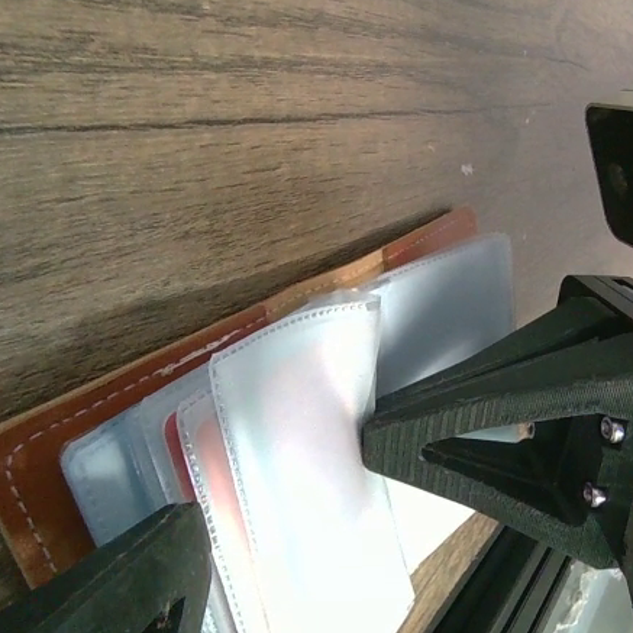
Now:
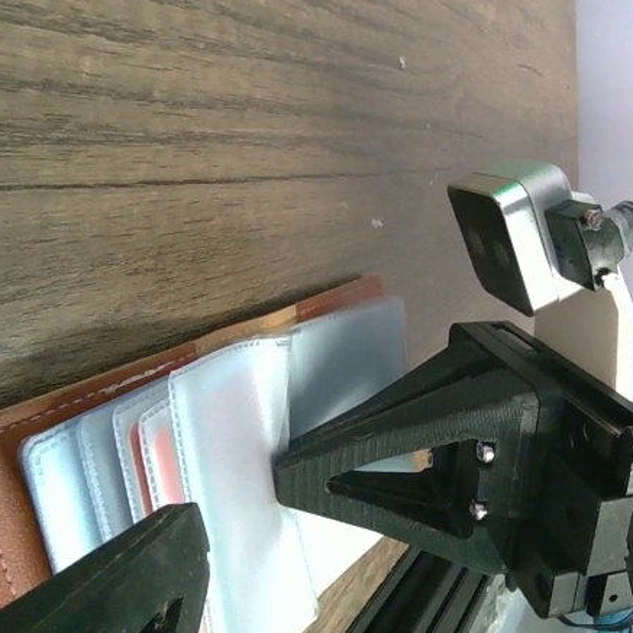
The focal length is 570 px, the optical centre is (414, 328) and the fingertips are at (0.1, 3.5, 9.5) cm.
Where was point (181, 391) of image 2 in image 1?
[230, 376]
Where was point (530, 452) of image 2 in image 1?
out of view
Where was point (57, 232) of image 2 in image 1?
[85, 188]
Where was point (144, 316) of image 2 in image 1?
[198, 290]
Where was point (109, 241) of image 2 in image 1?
[152, 197]
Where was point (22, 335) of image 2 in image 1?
[47, 320]
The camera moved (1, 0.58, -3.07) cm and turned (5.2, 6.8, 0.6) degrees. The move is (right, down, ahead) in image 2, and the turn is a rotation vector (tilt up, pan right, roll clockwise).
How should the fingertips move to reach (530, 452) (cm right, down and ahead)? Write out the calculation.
Match in image 1: out of view, so can't triangulate
Depth by eye ≈ 17.1 cm
Right of the camera = (x − centre x) × depth ÷ focal length = (530 − 414) × 17.1 ÷ 570 = 3.5 cm
Down from the camera = (y − centre y) × depth ÷ focal length = (452 − 328) × 17.1 ÷ 570 = 3.7 cm
From the fingertips = (right, down, depth) − fingertips = (3.5, 3.7, 17.1) − (0.1, 3.5, 9.5) = (3.4, 0.2, 7.6) cm
Between the fingers? no
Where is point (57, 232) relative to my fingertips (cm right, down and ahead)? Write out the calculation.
Match in image 1: (85, 188)
Lens distortion: small
Without the rotation = (85, 188) rotated by (-5.2, -6.8, -0.6) degrees = (-6, 237)
Shift in x = -6 − 57 = -63 px
Pixels from centre = -6 − 414 = -420 px
Depth = (focal length × move right − pixels from centre × move ahead) ÷ shift = (570 × 1 − (-420) × (-3.07)) ÷ (-63) = (570 − 1289.4) ÷ (-63) = -719.4 ÷ (-63) = 11.4 cm
Right of the camera = (x − centre x) × depth ÷ focal length = (57 − 414) × 11.4 ÷ 570 = -7.1 cm
Down from the camera = (y − centre y) × depth ÷ focal length = (232 − 328) × 11.4 ÷ 570 = -1.9 cm
From the fingertips = (right, down, depth) − fingertips = (-7.1, -1.9, 11.4) − (0.1, 3.5, 9.5) = (-7.2, -5.4, 1.9) cm
Between the fingers? no
